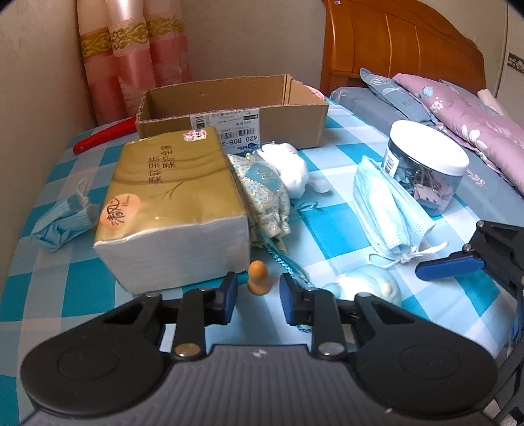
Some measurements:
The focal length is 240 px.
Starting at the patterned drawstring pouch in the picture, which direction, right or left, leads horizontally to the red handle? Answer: left
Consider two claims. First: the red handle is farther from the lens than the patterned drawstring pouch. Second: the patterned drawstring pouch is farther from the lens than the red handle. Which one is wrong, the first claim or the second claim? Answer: the second claim
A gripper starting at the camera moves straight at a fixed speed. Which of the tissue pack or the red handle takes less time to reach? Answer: the tissue pack
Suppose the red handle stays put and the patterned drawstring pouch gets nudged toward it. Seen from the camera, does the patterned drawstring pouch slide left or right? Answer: left
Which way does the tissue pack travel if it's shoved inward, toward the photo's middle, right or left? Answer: right
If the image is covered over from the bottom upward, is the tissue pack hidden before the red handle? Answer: yes
